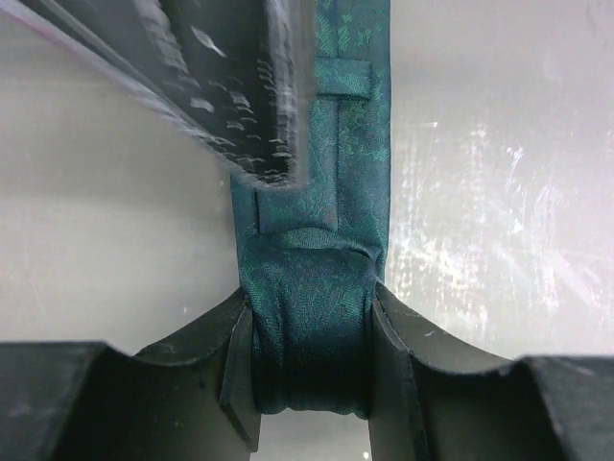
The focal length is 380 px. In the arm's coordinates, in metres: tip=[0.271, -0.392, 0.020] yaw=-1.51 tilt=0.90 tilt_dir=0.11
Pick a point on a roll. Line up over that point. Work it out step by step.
Roll: pixel (312, 288)
Going straight down, the gripper lands at: (314, 279)
Offset right in the picture ~ 0.001 m
Offset up in the picture ~ 0.000 m
Picture right, in the arm's axes = (cos(yaw), sin(yaw)) = (cos(-1.51), sin(-1.51)) = (0.061, -0.998)
Picture up, in the arm's axes = (-sin(yaw), cos(yaw)) = (0.998, 0.061)
Move = offset right * picture right + offset up * picture up = 0.001 * (0.061, -0.998) + 0.000 * (0.998, 0.061) = (0.000, -0.001) m
Target = tip + move = (0.271, -0.392) + (0.000, -0.001) = (0.271, -0.393) m
Length of the move = sqrt(0.000**2 + (-0.001)**2) = 0.001 m
Lined up before the move (within 0.02 m)? 0.001 < 0.02, so yes
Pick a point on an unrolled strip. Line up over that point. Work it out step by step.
Unrolled strip: pixel (350, 163)
Going straight down, the gripper lands at: (314, 279)
Offset right in the picture ~ 0.015 m
Offset up in the picture ~ 0.045 m
Picture right, in the arm's axes = (cos(yaw), sin(yaw)) = (cos(-1.51), sin(-1.51)) = (0.061, -0.998)
Picture up, in the arm's axes = (-sin(yaw), cos(yaw)) = (0.998, 0.061)
Move = offset right * picture right + offset up * picture up = 0.015 * (0.061, -0.998) + 0.045 * (0.998, 0.061) = (0.046, -0.012) m
Target = tip + move = (0.271, -0.392) + (0.046, -0.012) = (0.317, -0.404) m
Length of the move = sqrt(0.046**2 + (-0.012)**2) = 0.048 m
Lined up before the move (within 0.02 m)? 0.048 >= 0.02, so no
